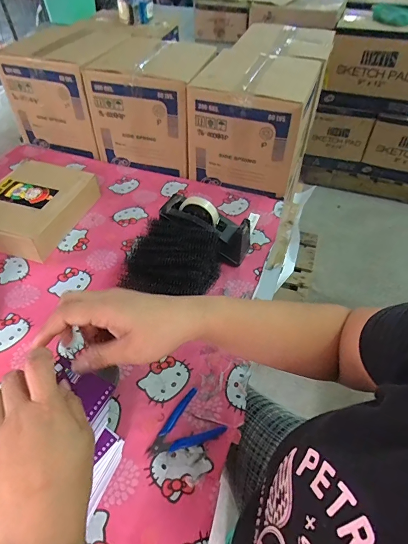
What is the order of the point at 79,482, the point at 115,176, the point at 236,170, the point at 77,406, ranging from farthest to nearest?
the point at 115,176, the point at 236,170, the point at 77,406, the point at 79,482

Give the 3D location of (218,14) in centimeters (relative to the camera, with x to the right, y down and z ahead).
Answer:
(7.2, -123.6, 166.6)

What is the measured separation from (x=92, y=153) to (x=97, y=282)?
496 mm

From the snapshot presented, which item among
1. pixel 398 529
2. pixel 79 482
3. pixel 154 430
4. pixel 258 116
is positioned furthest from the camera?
pixel 258 116

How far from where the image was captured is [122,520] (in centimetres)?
46.6

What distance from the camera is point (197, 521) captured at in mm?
467

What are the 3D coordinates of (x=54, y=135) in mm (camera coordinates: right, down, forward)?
(-448, -408, 1042)

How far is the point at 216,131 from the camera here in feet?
2.817

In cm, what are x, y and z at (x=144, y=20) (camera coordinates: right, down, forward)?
(-19.0, -80.4, 111.1)

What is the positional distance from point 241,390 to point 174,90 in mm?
685

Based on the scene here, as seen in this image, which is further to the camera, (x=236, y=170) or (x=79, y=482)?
(x=236, y=170)

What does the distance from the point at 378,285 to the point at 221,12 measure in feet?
4.889

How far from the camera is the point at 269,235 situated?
844 millimetres

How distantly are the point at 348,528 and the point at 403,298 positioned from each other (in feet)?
5.404

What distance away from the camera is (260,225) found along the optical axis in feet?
2.856

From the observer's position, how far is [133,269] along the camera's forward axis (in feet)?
2.239

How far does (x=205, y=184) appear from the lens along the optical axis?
97.8 cm

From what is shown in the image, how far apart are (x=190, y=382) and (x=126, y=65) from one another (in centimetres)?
95.6

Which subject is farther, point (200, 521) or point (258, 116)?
point (258, 116)

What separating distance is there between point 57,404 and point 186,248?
1.499ft

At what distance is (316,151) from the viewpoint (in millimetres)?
1976

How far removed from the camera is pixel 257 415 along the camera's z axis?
0.619m

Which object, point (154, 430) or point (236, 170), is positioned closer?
point (154, 430)
